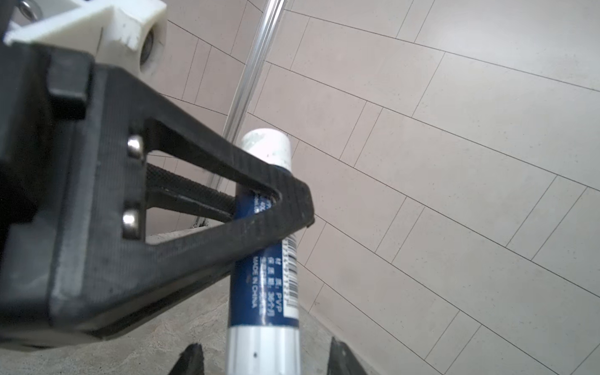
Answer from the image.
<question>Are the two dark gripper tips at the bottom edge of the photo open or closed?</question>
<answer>Open, spread apart</answer>
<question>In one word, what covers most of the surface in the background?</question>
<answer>Tiles</answer>
<question>Camera distance of the spot at pixel (420, 343)?</question>
<answer>The depth is 595 millimeters.</answer>
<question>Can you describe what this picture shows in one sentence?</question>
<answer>A black robotic gripper coming in from the left holds a blue and white glue stick, with pale tiles and a shiny metal pole in the background.</answer>
